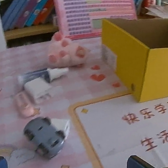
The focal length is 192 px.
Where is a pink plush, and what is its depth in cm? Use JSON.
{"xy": [68, 54], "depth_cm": 44.9}
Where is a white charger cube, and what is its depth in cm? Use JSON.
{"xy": [63, 125], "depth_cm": 30.2}
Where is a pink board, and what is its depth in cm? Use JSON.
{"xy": [92, 9], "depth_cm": 62.0}
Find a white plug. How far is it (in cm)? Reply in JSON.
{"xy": [38, 88], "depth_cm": 38.6}
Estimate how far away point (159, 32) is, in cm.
49.5
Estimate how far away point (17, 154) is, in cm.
29.5
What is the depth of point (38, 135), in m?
0.27
